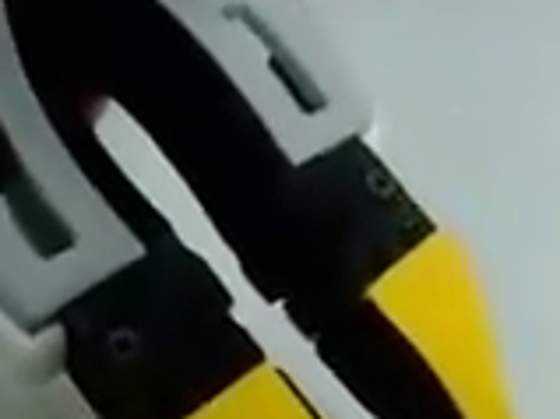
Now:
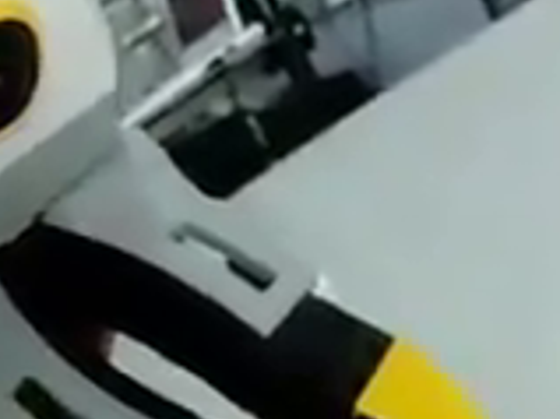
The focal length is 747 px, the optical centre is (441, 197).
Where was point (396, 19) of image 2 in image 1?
out of view
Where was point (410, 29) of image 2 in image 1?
out of view
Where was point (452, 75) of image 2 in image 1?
out of view
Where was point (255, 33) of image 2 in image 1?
out of view
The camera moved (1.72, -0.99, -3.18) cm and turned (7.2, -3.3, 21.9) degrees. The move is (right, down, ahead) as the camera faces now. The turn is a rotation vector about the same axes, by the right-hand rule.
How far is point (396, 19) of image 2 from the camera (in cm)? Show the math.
In image 1: out of view, so can't triangulate
Depth by eye ~ 228.3 cm
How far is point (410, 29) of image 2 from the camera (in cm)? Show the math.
In image 1: out of view, so can't triangulate
Depth by eye ~ 228.1 cm
